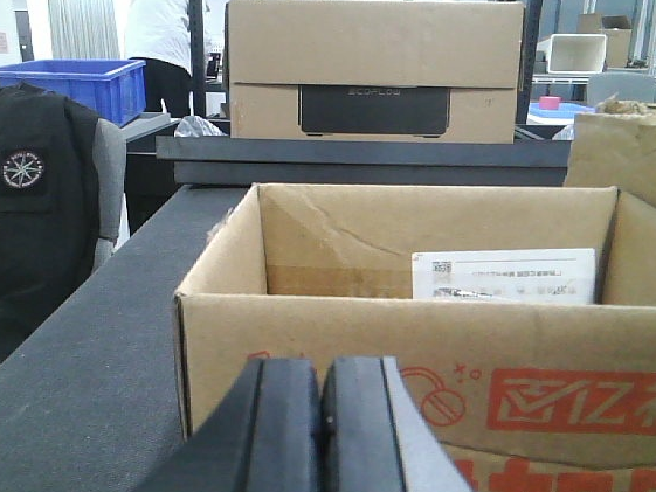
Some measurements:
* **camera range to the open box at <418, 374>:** 9 inches
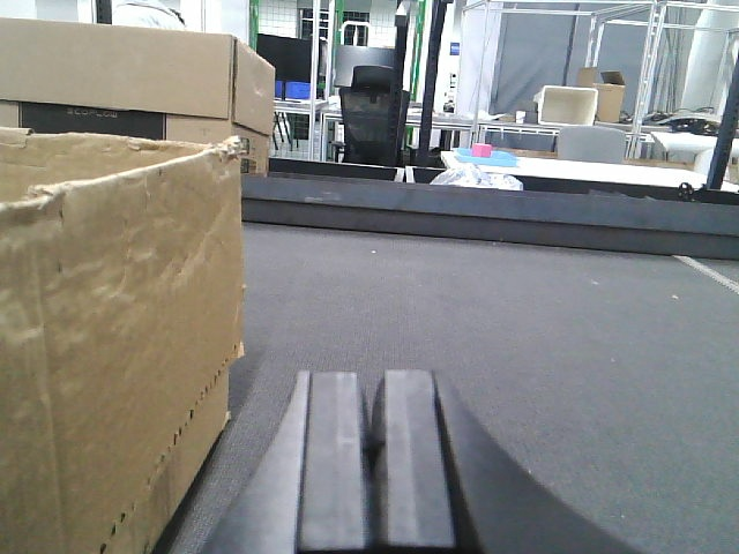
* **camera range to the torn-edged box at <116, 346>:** 9 inches
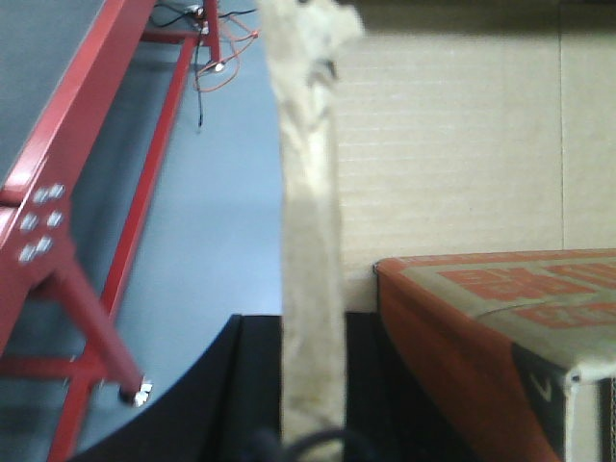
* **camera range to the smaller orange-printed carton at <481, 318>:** 7 inches
